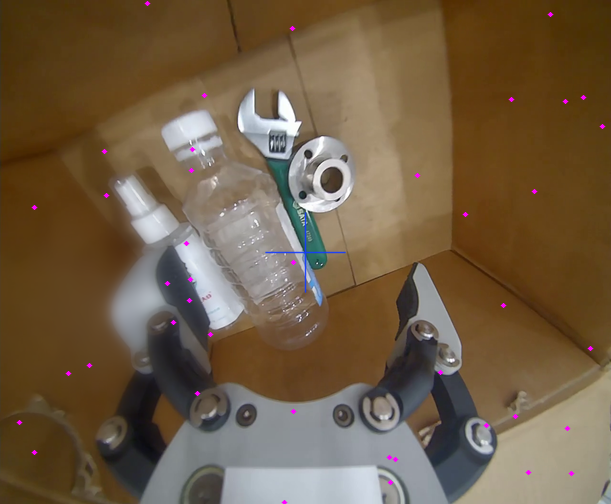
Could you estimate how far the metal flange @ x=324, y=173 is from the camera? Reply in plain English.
Maybe 0.172 meters.

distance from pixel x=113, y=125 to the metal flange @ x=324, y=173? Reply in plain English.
Close to 0.156 meters.

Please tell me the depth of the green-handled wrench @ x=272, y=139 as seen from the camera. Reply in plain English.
Looks like 0.166 meters.

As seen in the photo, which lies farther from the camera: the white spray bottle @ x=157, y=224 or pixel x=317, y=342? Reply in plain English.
Pixel x=317, y=342 is the more distant one.

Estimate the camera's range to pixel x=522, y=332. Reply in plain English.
It's about 0.165 meters away.

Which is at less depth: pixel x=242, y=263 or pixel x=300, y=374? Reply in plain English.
Pixel x=242, y=263.

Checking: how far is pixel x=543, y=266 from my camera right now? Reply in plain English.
Depth: 0.156 meters.

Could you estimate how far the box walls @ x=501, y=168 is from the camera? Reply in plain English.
That's 0.163 meters.

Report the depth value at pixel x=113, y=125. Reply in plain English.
Maybe 0.153 meters.

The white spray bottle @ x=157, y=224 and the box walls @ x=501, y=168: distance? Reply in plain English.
roughly 0.259 meters

